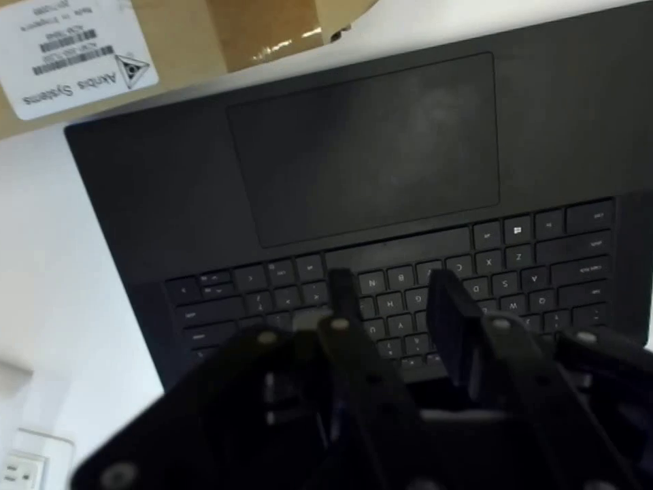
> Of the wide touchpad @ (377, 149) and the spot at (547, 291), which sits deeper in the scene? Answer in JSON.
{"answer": "spot at (547, 291)"}
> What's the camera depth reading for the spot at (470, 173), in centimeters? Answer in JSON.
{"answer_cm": 30.0}
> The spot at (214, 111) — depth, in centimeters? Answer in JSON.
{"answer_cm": 27.7}
